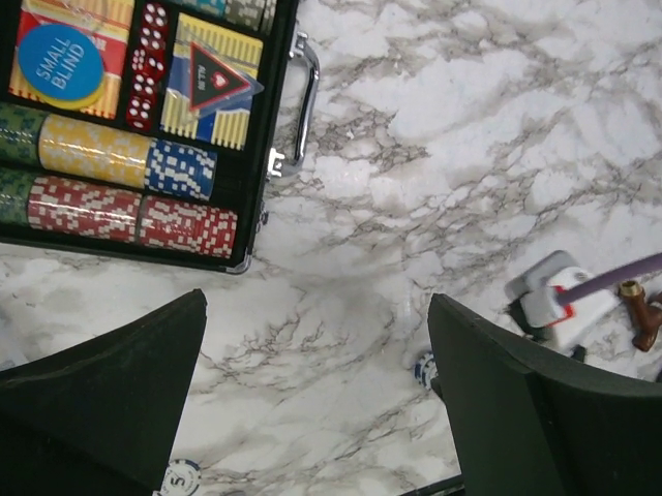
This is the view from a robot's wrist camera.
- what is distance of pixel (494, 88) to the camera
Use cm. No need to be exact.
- 44 cm.
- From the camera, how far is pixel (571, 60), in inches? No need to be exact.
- 19 in.
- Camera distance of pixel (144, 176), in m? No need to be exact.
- 0.30 m.
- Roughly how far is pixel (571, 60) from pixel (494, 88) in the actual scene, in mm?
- 119 mm.
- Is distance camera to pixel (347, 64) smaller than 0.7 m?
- Yes.
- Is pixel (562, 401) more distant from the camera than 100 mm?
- No.
